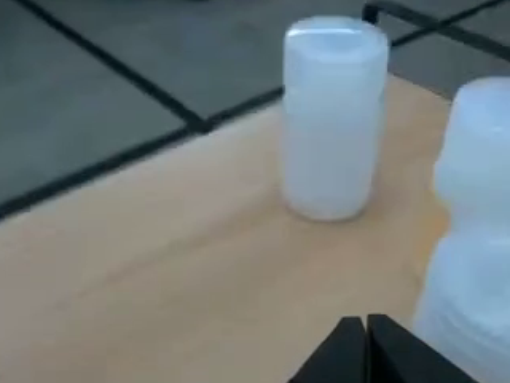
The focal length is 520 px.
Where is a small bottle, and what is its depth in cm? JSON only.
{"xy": [337, 47], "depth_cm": 15.3}
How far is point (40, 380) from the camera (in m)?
0.137
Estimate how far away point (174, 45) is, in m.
2.485
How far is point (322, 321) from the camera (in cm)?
15.5
